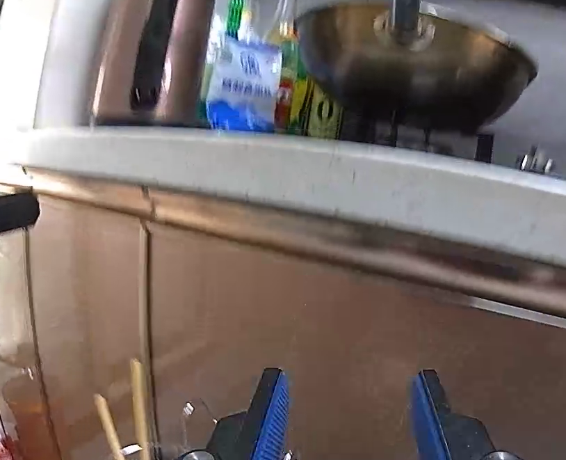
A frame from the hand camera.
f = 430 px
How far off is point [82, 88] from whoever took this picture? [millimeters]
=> 511 mm
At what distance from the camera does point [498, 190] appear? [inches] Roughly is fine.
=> 9 in
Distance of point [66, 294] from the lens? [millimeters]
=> 469 mm
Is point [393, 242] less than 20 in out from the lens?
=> yes
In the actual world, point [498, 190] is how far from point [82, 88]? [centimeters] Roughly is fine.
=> 52 cm
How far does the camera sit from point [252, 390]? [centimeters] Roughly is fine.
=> 34 cm
